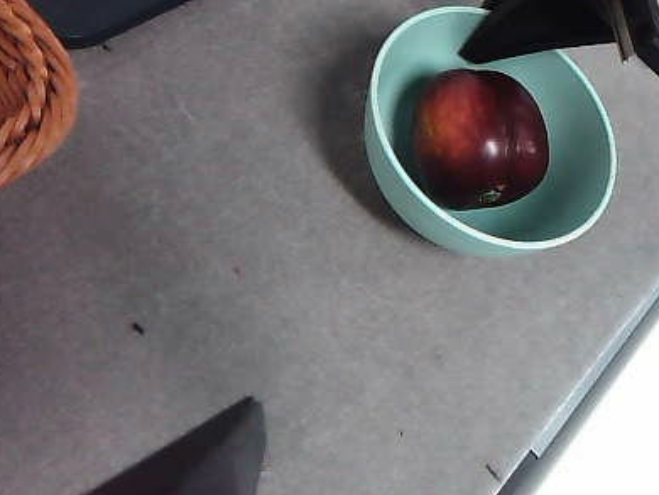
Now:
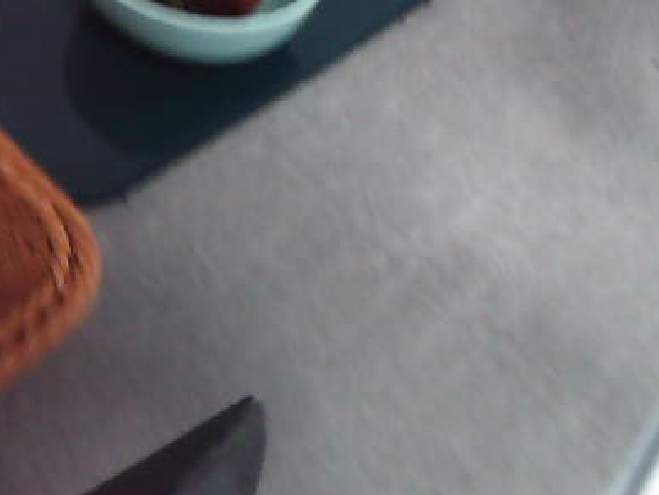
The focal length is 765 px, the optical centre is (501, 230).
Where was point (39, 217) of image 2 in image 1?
[17, 38]
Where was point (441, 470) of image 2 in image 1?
[413, 347]
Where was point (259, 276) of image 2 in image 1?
[243, 137]
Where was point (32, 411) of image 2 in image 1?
[3, 244]
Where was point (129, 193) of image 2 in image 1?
[112, 41]
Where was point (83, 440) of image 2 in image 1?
[54, 277]
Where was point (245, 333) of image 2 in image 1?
[225, 192]
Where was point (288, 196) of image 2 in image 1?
[277, 61]
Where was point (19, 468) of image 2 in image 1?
out of view
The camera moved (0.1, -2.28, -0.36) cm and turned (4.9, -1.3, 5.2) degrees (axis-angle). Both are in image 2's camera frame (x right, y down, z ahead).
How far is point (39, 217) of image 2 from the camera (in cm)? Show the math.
Match in image 1: (17, 38)
Lens distortion: small
With the camera's turn undone = (17, 38) rotated by (-4.9, 1.3, -5.2) degrees = (36, 151)
Parallax in y = 151 - 217 = -66 px
Pixels from centre = 151 - 230 = -79 px
Depth = (focal length * move down - pixels from centre * move ahead) / parallax = (765 * (-2.28) - (-79) * (-0.36)) / (-66) = (-1744.2 - 28.44) / (-66) = -1772.64 / (-66) = 26.9 cm
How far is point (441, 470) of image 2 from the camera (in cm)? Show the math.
Match in image 1: (413, 347)
Lens distortion: small
With the camera's turn undone = (413, 347) rotated by (-4.9, 1.3, -5.2) degrees = (443, 421)
Parallax in y = 421 - 470 = -49 px
Pixels from centre = 421 - 230 = 191 px
Depth = (focal length * move down - pixels from centre * move ahead) / parallax = (765 * (-2.28) - 191 * (-0.36)) / (-49) = (-1744.2 - (-68.76)) / (-49) = -1675.44 / (-49) = 34.2 cm
